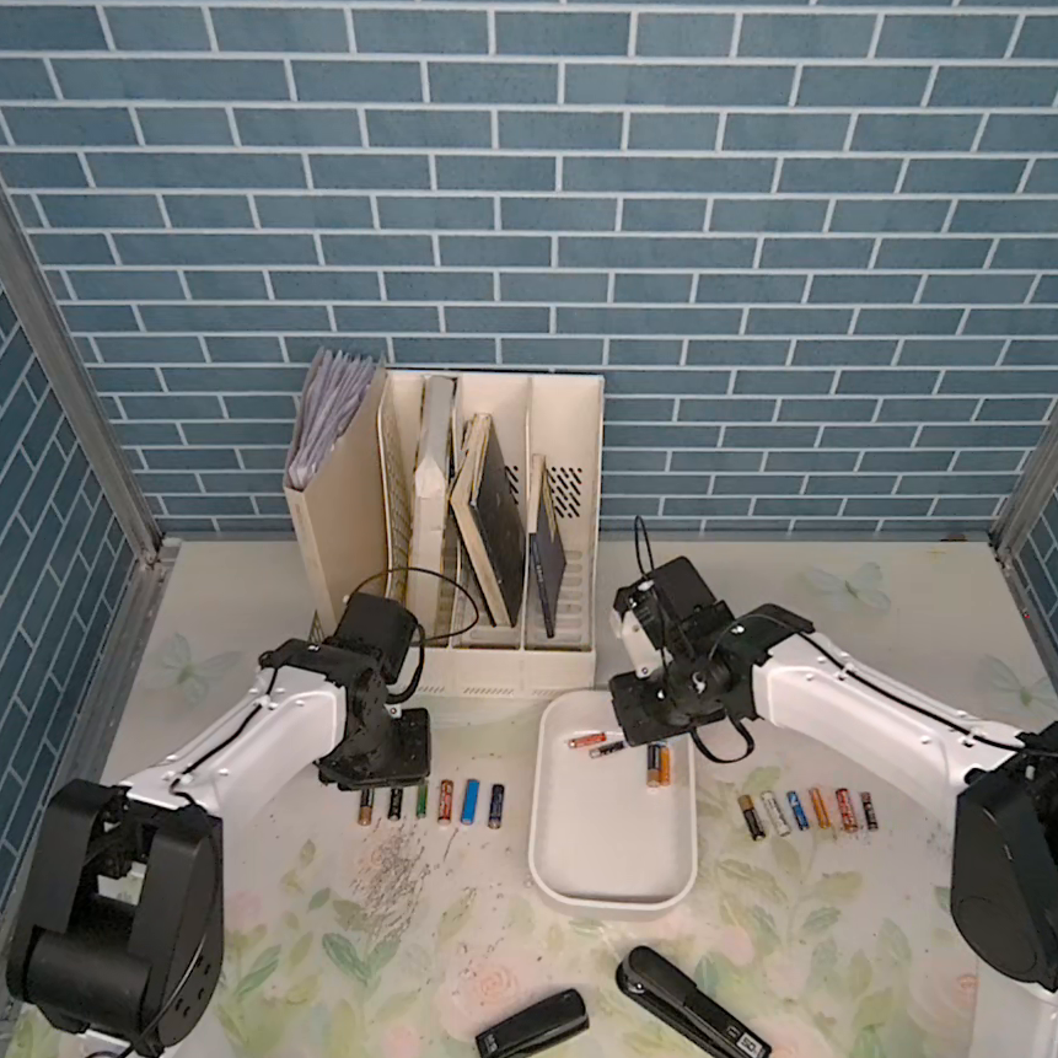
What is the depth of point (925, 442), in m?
1.16
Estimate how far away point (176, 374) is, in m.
1.07
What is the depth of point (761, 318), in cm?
100.7
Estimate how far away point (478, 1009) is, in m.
0.85
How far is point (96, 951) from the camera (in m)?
0.47
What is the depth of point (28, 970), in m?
0.48
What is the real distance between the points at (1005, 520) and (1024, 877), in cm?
88.4
